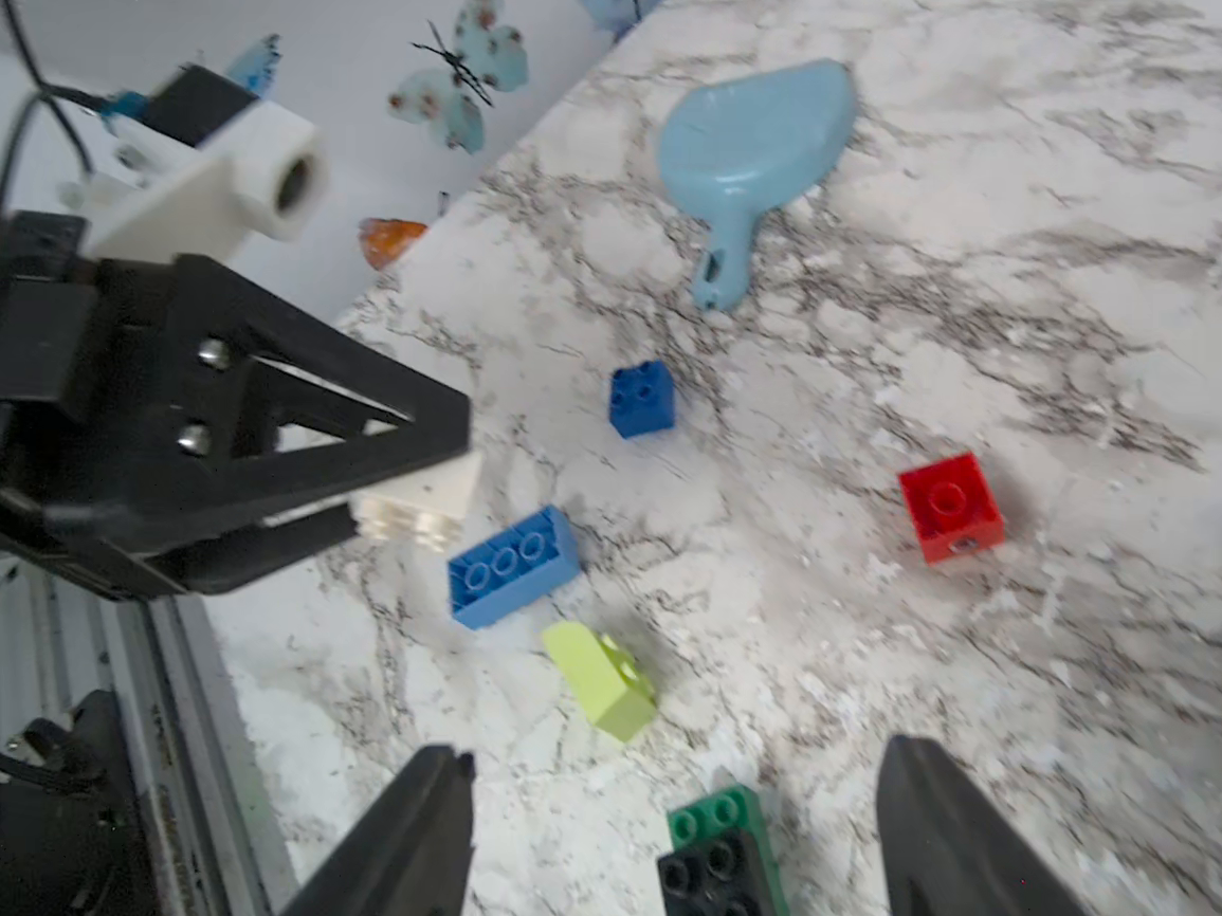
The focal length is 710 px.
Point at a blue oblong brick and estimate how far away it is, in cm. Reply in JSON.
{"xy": [512, 565], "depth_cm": 35.3}
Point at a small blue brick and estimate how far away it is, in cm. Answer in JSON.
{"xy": [642, 399], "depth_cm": 38.1}
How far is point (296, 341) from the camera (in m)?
0.165
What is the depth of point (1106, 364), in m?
0.313
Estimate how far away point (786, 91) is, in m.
0.479
